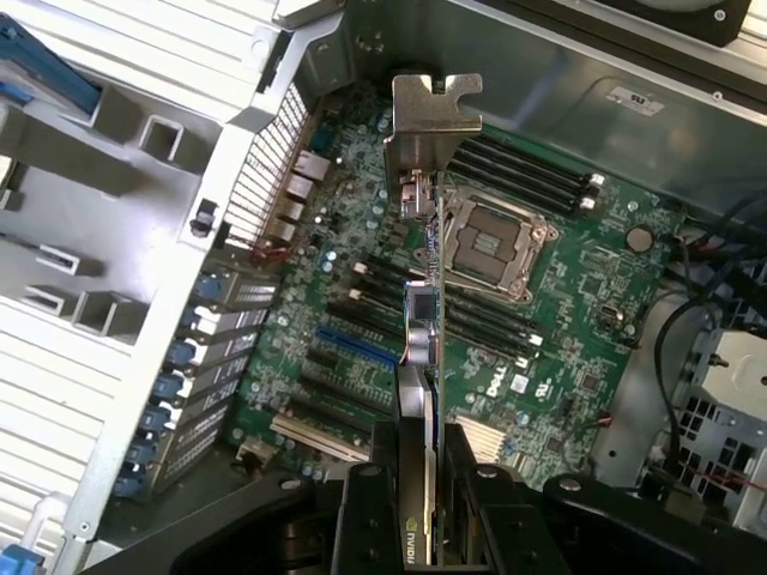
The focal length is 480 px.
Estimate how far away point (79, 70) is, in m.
0.411
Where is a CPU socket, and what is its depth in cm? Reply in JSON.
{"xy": [496, 238], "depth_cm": 38.1}
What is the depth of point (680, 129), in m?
0.284
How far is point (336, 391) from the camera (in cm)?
38.2
